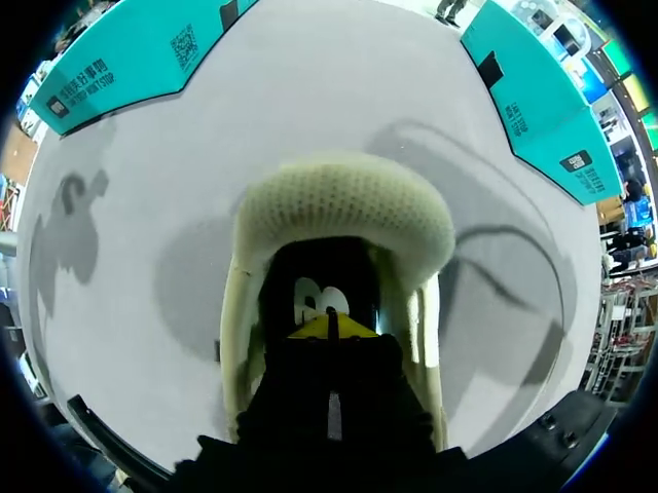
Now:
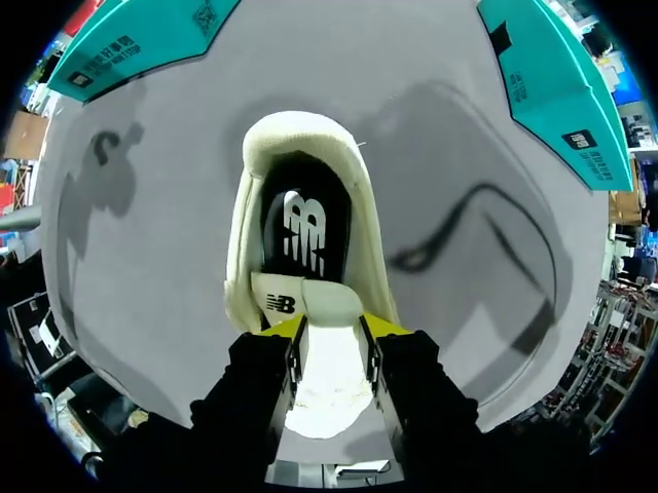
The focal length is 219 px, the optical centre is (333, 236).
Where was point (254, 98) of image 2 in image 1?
[233, 147]
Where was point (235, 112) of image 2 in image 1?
[211, 164]
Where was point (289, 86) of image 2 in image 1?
[274, 134]
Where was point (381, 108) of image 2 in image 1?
[380, 159]
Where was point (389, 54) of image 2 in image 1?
[382, 97]
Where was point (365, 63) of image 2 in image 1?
[358, 107]
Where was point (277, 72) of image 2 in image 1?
[259, 117]
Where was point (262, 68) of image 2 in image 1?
[243, 112]
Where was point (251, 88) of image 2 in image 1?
[230, 136]
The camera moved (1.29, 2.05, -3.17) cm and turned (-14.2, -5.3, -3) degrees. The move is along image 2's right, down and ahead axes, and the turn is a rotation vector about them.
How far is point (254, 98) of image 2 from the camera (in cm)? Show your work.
Same point in image 1: (233, 147)
Lens distortion: too large to triangulate
Depth by eye: about 17.2 cm
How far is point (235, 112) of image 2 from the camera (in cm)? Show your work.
Same point in image 1: (211, 164)
Lens distortion: too large to triangulate
Depth by eye: about 17.3 cm
